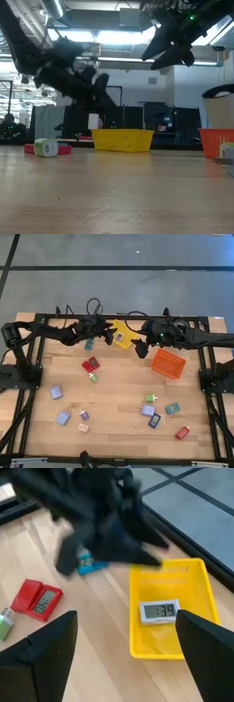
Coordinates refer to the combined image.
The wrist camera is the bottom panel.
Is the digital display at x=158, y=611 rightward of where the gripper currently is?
Yes

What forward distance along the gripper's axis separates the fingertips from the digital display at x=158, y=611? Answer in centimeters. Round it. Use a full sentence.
The digital display at x=158, y=611 lies ahead of the gripper tips, along the gripper axis, by 19 cm.

